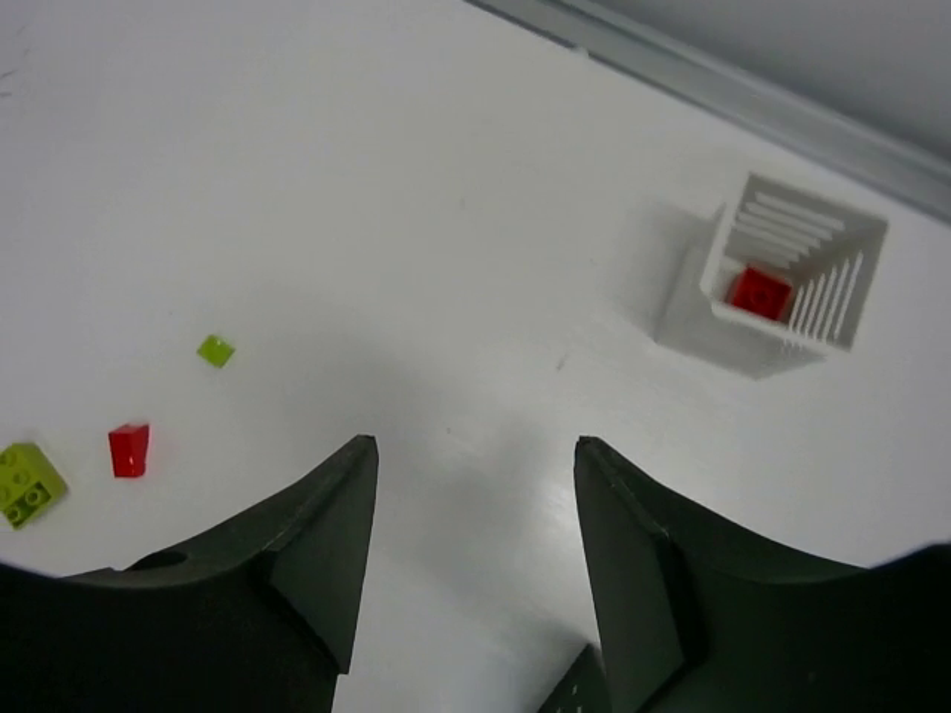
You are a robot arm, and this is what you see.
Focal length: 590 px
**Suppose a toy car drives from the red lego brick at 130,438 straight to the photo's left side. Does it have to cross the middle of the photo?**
No

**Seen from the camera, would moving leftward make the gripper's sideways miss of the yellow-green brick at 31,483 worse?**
No

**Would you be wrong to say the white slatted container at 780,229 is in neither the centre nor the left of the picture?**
No

